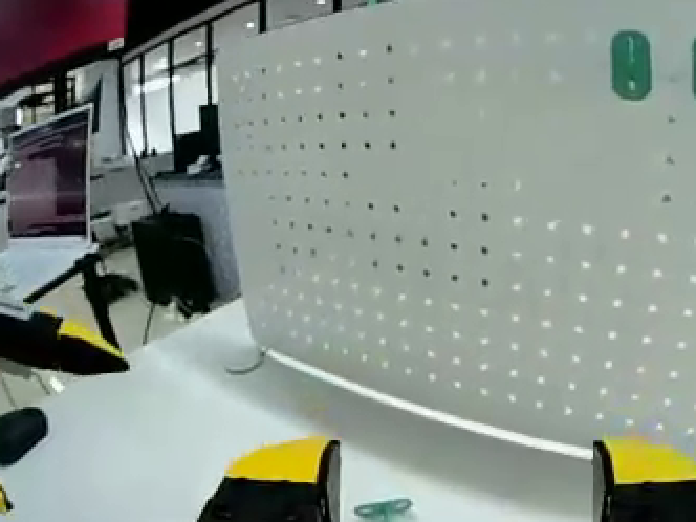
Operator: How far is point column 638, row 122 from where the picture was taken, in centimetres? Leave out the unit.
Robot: 21.7
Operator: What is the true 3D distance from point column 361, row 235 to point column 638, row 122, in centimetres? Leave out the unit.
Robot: 24.4
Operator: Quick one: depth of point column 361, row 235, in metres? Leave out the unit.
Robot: 0.389
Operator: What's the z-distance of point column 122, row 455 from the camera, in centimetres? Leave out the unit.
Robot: 38.6
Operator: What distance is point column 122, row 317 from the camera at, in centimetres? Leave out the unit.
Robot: 264.0
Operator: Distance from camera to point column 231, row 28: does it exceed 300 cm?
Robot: Yes
